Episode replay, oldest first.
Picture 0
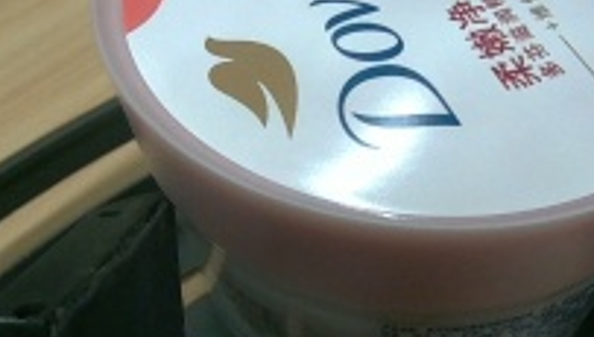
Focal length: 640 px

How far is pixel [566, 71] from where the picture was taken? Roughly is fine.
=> 0.07 meters
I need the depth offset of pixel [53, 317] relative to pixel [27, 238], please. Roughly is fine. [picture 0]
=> -0.10 meters
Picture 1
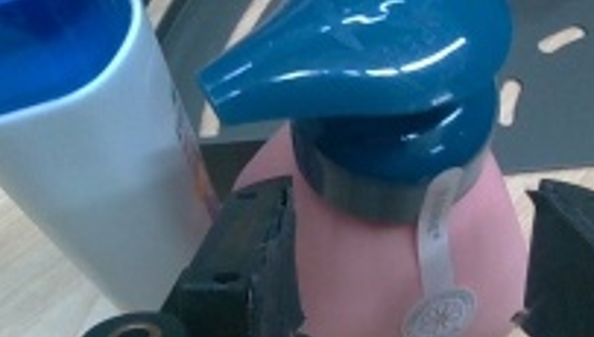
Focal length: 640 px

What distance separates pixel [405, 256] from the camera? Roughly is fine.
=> 0.12 meters
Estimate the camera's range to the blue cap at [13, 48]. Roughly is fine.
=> 0.09 meters
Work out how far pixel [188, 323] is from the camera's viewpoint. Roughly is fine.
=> 0.08 meters
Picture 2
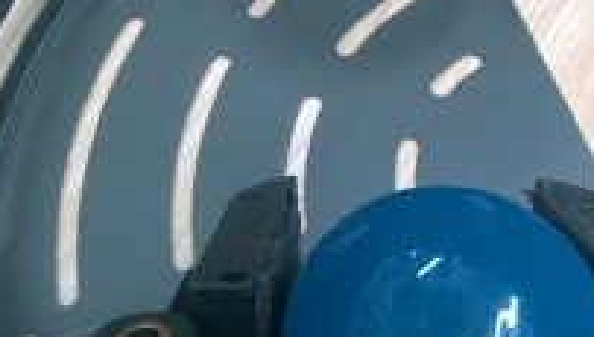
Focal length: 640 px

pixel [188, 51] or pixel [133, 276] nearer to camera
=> pixel [133, 276]
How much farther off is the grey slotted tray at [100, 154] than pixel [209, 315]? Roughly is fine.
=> 0.17 meters
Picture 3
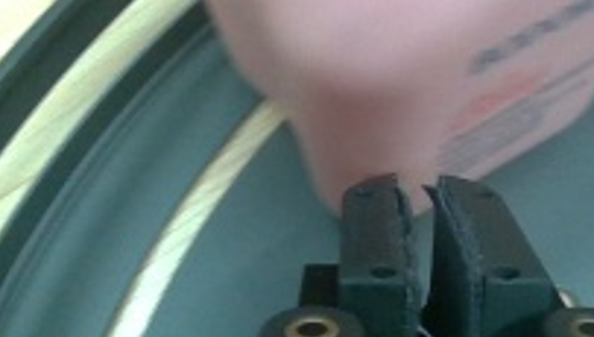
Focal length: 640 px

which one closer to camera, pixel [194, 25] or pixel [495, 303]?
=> pixel [495, 303]
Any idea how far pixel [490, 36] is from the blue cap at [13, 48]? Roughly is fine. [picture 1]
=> 0.06 meters
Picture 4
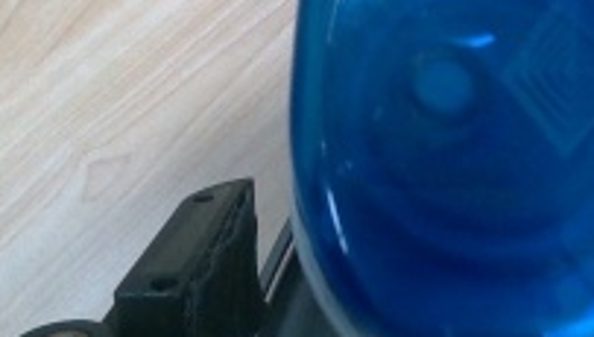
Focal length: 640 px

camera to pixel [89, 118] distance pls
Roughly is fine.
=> 0.23 meters
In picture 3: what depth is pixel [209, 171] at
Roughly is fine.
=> 0.16 meters
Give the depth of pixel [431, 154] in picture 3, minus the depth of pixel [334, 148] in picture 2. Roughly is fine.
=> -0.13 meters
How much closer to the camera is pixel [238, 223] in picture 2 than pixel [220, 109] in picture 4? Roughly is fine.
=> 0.13 meters
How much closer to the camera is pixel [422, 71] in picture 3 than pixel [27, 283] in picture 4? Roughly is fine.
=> 0.12 meters
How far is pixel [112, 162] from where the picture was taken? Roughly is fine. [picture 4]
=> 0.23 meters
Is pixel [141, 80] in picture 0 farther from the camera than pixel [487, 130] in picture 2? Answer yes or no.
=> no
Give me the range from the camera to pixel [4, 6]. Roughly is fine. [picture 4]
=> 0.25 meters
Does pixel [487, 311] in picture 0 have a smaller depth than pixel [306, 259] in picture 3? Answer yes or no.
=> yes
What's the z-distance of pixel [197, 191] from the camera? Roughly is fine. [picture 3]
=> 0.15 meters
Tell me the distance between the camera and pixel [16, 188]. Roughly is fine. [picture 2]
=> 0.24 meters
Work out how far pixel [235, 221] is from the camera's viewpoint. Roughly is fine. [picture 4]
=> 0.09 meters
